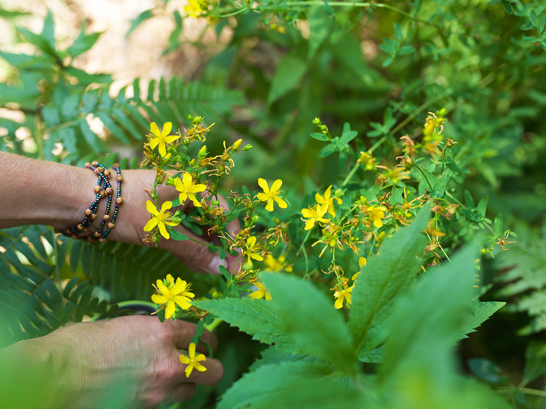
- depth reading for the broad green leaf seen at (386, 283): 25.2 cm.
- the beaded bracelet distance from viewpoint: 35.2 cm.
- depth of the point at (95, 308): 40.7 cm.
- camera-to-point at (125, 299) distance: 43.3 cm.
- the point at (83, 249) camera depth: 43.7 cm.
